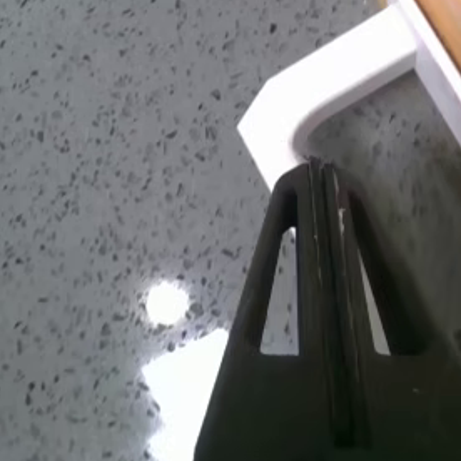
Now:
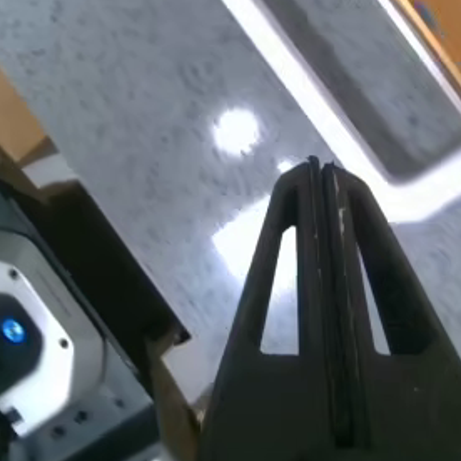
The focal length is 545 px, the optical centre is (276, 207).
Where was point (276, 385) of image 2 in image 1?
on the gripper
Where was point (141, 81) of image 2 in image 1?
out of view
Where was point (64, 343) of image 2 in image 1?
out of view
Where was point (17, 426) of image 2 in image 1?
out of view
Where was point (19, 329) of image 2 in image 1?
out of view
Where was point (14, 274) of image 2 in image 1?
out of view
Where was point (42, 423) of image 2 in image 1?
out of view
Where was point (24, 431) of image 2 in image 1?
out of view
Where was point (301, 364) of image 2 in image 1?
on the gripper
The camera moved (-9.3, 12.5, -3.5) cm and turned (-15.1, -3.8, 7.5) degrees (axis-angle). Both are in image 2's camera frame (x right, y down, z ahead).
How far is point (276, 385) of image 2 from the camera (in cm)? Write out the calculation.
In image 1: it moves with the camera, so can't triangulate
Depth ≈ 7.3 cm
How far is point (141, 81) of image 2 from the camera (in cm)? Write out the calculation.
In image 1: out of view, so can't triangulate
Depth ≈ 29.0 cm
